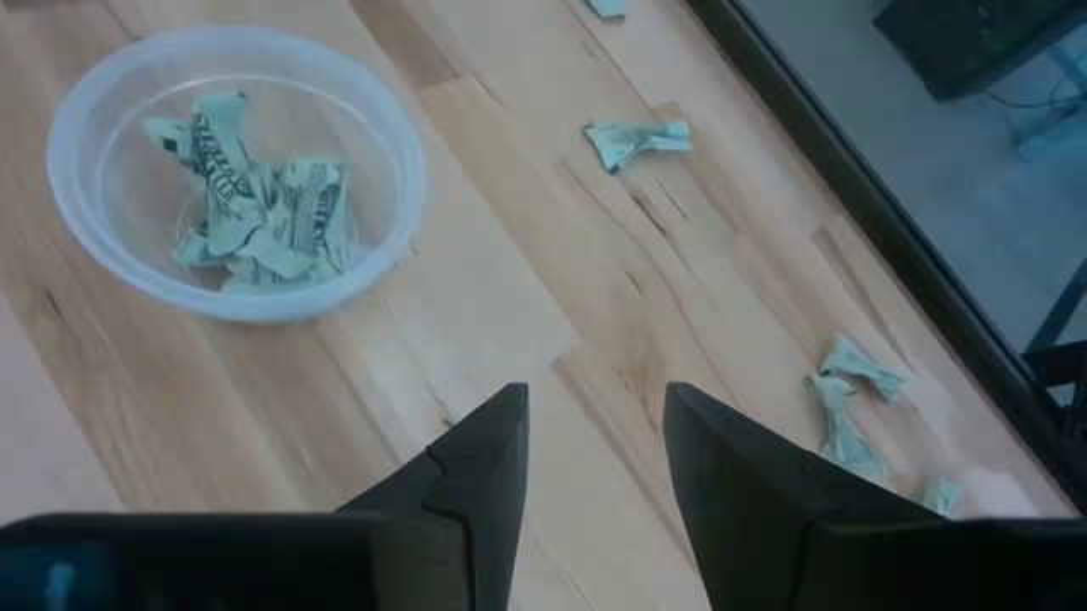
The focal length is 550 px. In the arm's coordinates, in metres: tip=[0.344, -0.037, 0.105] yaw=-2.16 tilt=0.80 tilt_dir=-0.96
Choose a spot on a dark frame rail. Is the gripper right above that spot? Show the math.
Dark frame rail: at (1025, 401)
Spot straight below the gripper: (463, 461)
Error right in the picture ≈ 0.351 m
Error up in the picture ≈ 0.048 m
Picture right, in the arm's axes = (cos(yaw), sin(yaw)) = (cos(-2.16), sin(-2.16)) = (-0.556, -0.831)
Picture up, in the arm's axes = (-sin(yaw), cos(yaw)) = (0.831, -0.556)
Move = error right × picture right + error up × picture up = 0.351 × (-0.556, -0.831) + 0.048 × (0.831, -0.556) = (-0.155, -0.318) m
Goal = tip + move = (0.344, -0.037) + (-0.155, -0.318) = (0.189, -0.355) m
Distance to move = √((-0.155)² + (-0.318)²) = 0.354 m
Lined up (within 0.02 m)? 0.354 ≥ 0.02, so no
